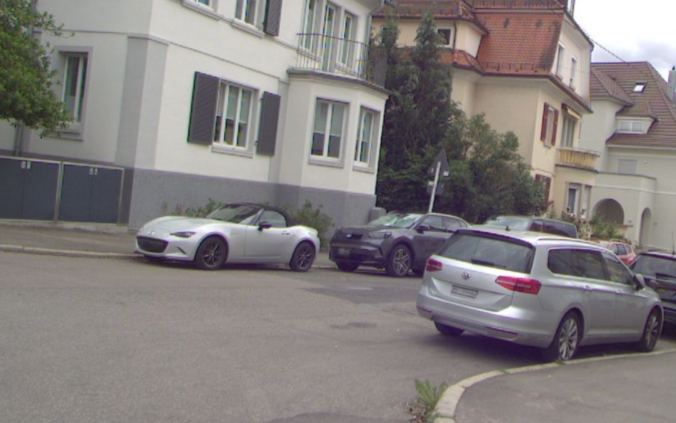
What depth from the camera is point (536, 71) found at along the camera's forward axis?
107ft

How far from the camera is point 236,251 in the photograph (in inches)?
544

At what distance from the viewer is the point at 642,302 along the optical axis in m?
9.94

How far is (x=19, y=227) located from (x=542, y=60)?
24253 mm

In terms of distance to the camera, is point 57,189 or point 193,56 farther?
point 193,56

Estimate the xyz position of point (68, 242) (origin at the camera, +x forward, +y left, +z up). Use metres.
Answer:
(14.91, 5.09, -0.55)

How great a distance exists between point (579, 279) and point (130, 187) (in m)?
11.7

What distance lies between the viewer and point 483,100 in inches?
1341

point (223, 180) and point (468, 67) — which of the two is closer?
point (223, 180)

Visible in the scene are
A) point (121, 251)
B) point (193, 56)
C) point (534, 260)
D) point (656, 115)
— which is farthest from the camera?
point (656, 115)

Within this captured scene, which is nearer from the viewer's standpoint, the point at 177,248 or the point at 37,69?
the point at 177,248

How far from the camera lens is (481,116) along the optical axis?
3407cm

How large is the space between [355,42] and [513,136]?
676cm

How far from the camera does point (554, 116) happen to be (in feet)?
116

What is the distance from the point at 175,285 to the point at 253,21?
39.0 ft

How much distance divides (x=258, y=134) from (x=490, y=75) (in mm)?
15648

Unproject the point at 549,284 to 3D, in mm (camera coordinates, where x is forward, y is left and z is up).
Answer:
(7991, -2365, -791)

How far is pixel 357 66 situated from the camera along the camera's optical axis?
25.5 metres

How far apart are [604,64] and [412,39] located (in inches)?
1232

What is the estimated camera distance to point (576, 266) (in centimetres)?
868

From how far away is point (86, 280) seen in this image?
10365 mm

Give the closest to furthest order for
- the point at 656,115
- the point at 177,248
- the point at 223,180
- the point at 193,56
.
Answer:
the point at 177,248, the point at 193,56, the point at 223,180, the point at 656,115

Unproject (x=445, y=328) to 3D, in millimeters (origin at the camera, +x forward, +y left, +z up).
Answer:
(9329, -1383, -1442)
